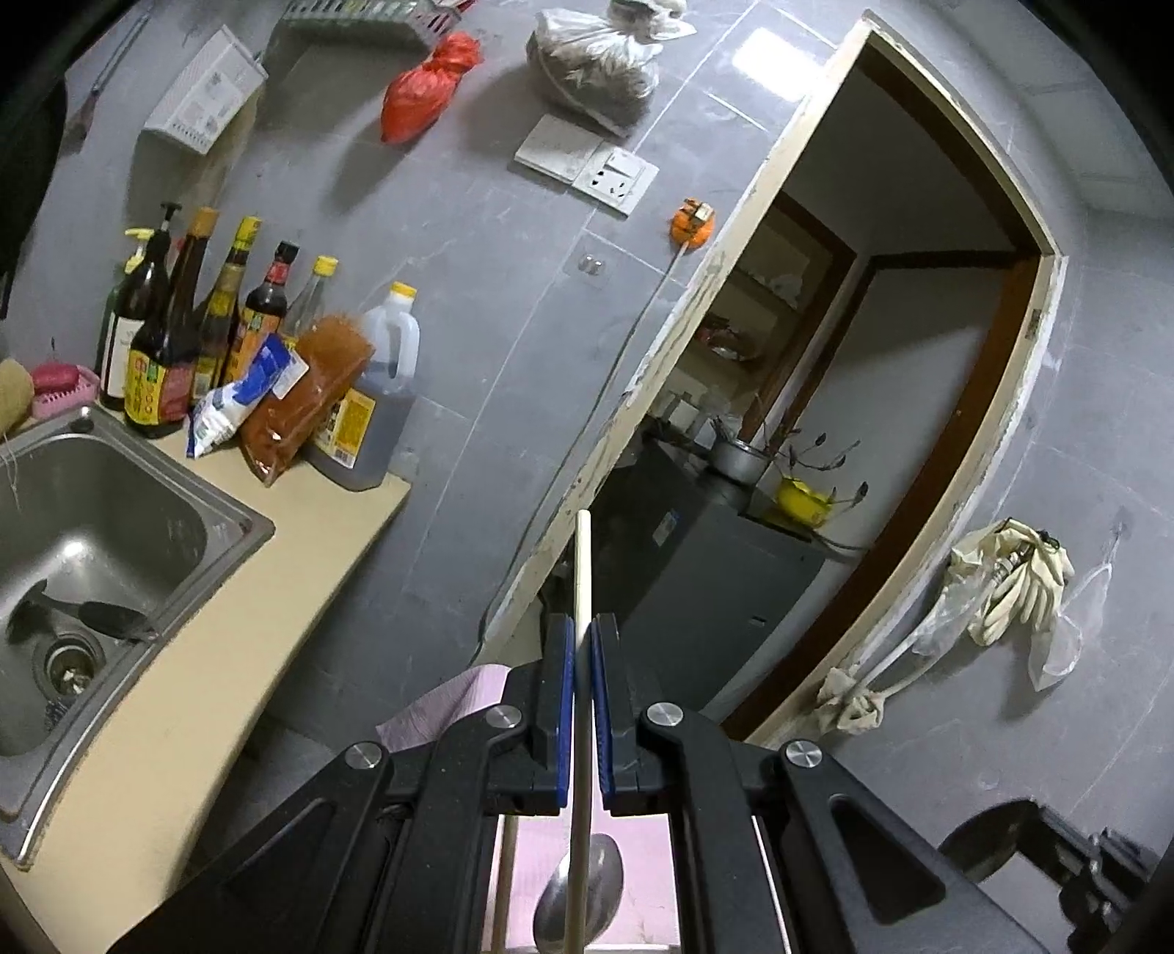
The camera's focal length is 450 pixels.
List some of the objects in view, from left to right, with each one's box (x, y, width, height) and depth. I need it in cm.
blue and white packet: [186, 333, 108, 125]; 39.0 cm
dark sauce bottle: [222, 241, 77, 142]; 44.4 cm
clear plastic jug: [305, 283, 115, 208]; 49.1 cm
metal pot: [708, 429, 63, 57]; 136.4 cm
yellow bowl: [775, 478, 57, 50]; 124.4 cm

